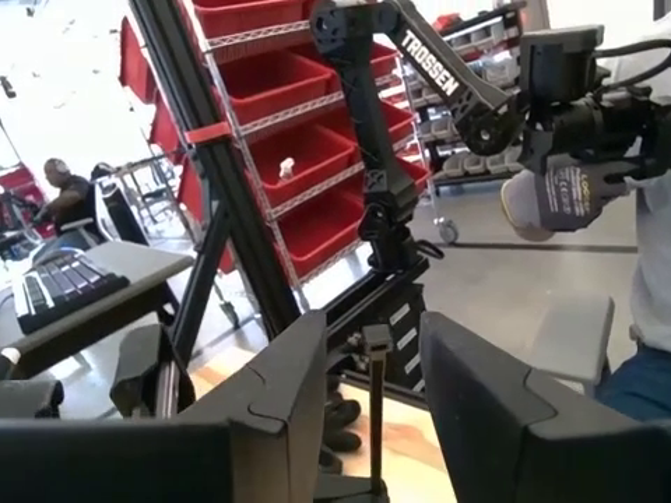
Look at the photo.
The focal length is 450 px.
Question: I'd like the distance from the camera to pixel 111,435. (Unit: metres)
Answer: I'd estimate 0.034 metres.

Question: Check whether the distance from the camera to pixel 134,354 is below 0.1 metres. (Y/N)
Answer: N

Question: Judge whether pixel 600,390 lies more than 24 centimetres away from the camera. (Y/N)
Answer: Y

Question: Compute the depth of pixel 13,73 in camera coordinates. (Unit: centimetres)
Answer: The camera is 318.3 centimetres from pixel 13,73.

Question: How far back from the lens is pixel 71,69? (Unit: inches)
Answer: Maybe 125.2 inches.

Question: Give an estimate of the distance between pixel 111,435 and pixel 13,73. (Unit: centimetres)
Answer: Around 407.5 centimetres.

